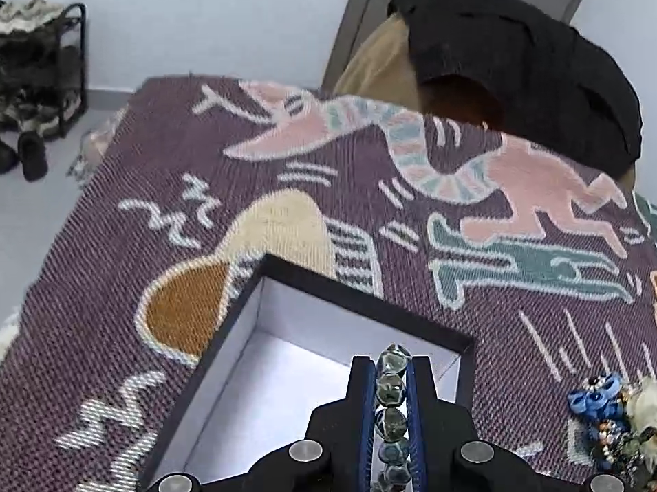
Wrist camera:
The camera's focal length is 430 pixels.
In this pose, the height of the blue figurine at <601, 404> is 3.6 centimetres.
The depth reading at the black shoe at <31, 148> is 106.4 centimetres.
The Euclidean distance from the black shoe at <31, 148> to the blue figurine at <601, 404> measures 169.5 centimetres.
